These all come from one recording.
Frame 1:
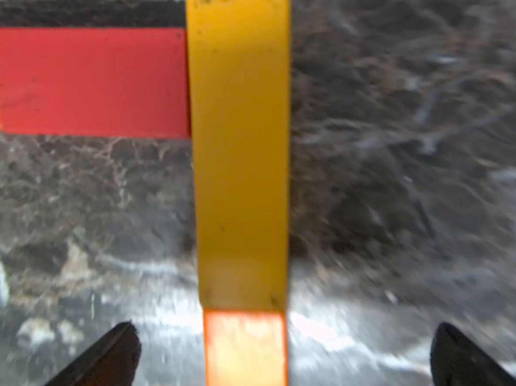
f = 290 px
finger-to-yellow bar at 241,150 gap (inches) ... 2
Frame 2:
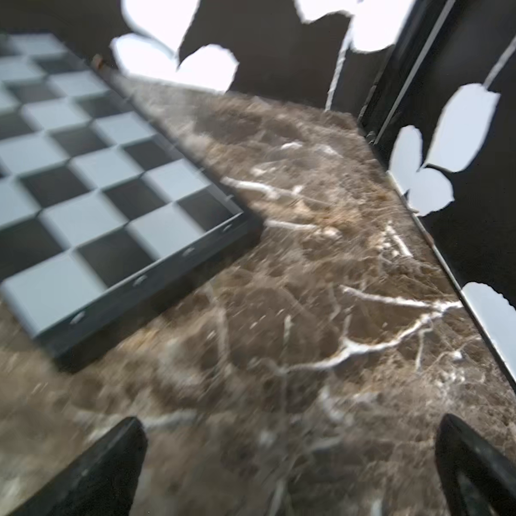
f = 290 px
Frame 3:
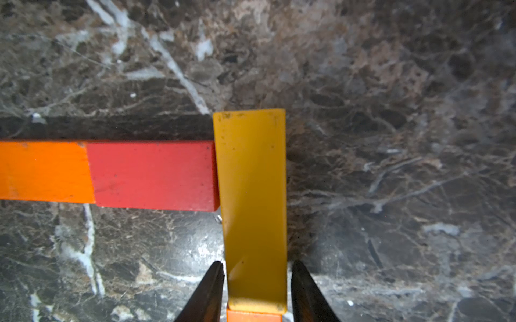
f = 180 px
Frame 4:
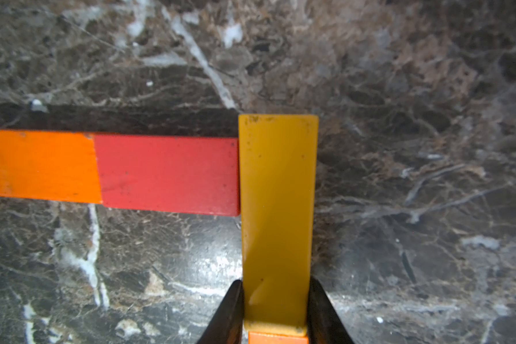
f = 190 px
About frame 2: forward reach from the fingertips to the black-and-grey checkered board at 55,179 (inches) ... 4
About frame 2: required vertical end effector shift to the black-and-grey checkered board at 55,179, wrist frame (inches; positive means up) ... 2
